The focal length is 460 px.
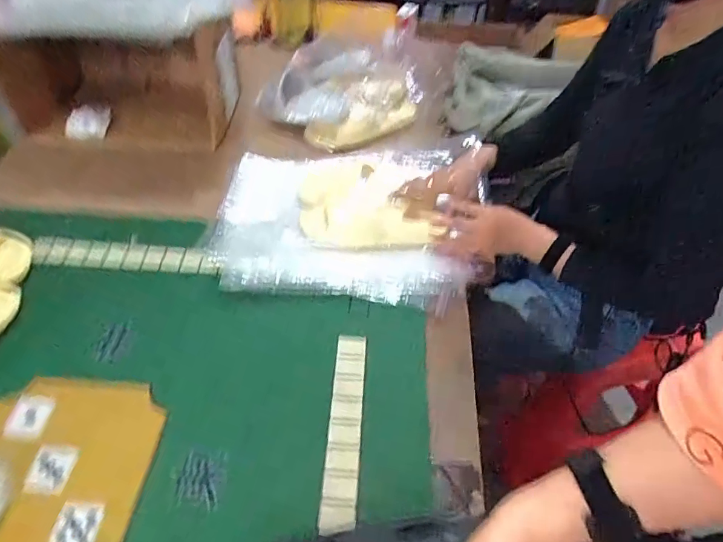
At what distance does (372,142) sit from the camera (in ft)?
3.420

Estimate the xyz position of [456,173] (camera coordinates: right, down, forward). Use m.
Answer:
(0.162, -0.167, 0.776)

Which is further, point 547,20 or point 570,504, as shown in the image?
point 547,20

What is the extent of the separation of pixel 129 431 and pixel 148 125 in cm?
74.2

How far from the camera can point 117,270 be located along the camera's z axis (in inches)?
28.10

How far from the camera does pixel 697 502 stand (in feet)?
1.017

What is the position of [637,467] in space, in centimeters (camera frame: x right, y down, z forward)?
(19.8, 14.1, 32.7)

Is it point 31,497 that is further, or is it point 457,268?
point 457,268

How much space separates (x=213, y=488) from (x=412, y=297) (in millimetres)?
368

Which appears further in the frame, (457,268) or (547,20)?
(547,20)

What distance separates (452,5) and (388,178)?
218.3 cm

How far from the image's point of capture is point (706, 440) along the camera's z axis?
11.86 inches

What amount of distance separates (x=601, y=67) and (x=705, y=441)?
65.5 centimetres

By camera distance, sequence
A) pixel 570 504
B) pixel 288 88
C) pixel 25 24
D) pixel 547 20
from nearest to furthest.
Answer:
1. pixel 570 504
2. pixel 25 24
3. pixel 288 88
4. pixel 547 20

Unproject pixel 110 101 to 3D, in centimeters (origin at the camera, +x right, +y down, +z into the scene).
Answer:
(-55.4, -37.4, 100.7)

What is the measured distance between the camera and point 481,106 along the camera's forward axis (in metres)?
1.003

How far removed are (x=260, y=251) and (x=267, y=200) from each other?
0.545 ft

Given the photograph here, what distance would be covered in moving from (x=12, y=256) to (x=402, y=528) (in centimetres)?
68.9

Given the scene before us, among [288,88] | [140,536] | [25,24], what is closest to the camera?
[140,536]

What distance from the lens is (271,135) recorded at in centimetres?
100.1

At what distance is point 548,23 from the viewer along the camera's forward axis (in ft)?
6.614

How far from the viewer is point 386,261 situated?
716 mm

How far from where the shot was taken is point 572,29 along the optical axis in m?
2.182
